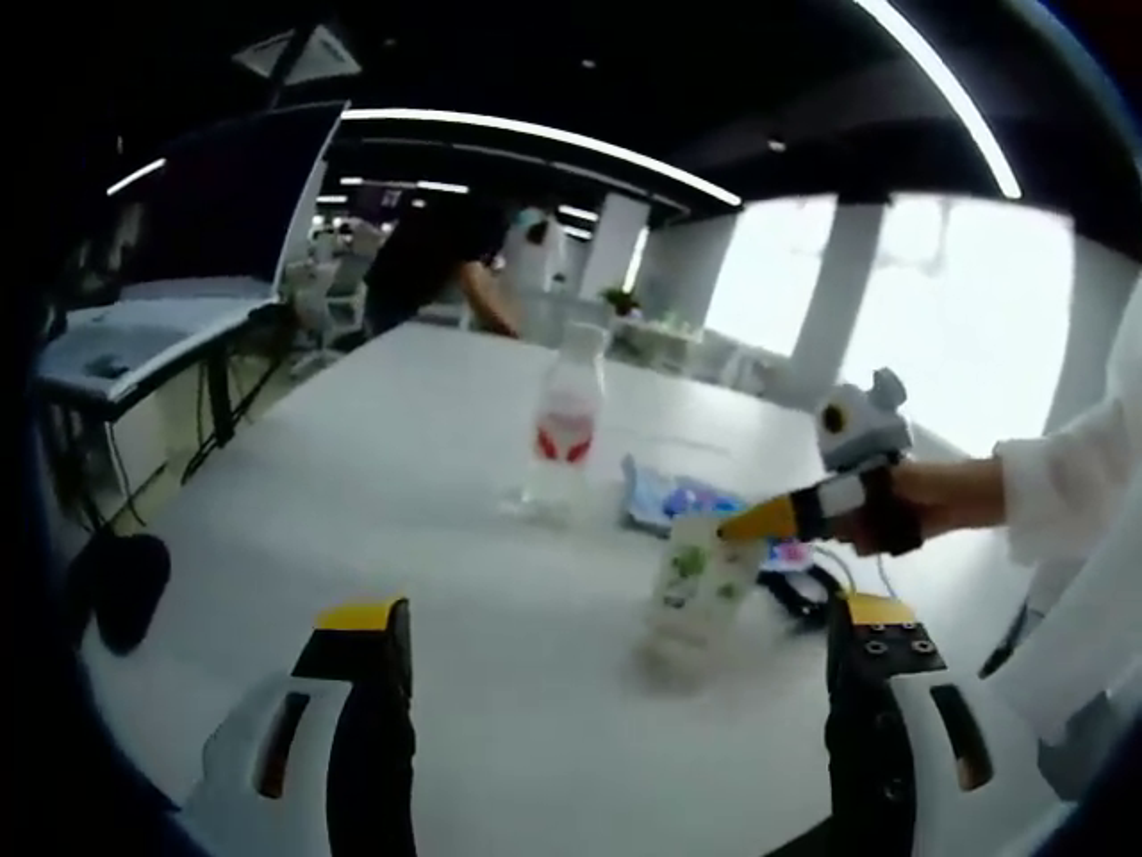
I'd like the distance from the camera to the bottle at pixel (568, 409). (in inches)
12.0 in.

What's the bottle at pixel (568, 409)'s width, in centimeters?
4.9 cm.

